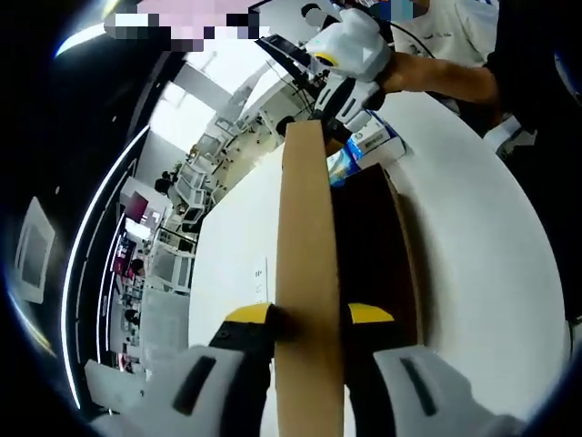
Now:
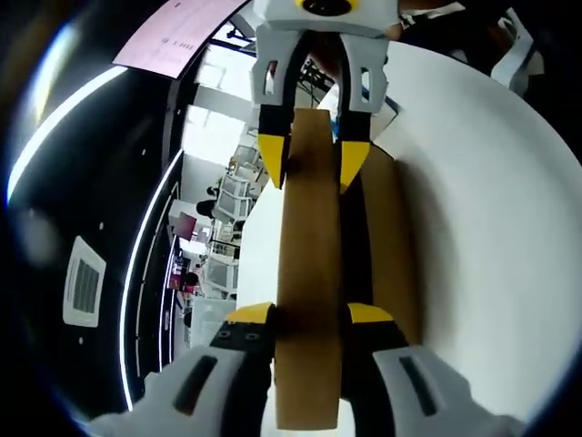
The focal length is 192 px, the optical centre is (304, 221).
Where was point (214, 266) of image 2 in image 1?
[161, 254]
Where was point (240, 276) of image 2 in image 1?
[197, 272]
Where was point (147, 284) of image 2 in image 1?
[90, 263]
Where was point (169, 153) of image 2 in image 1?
[136, 126]
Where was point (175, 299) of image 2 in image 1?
[114, 284]
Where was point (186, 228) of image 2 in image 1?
[137, 210]
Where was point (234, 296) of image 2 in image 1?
[179, 289]
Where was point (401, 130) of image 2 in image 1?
[409, 168]
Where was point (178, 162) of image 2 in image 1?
[142, 138]
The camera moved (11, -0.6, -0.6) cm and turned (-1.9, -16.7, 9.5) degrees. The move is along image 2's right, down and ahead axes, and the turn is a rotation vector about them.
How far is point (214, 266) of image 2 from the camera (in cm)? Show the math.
In image 1: (161, 254)
Lens distortion: too large to triangulate
Depth by eye: about 241.8 cm
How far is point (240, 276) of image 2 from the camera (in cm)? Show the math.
In image 1: (197, 272)
Lens distortion: too large to triangulate
Depth by eye: about 92.2 cm
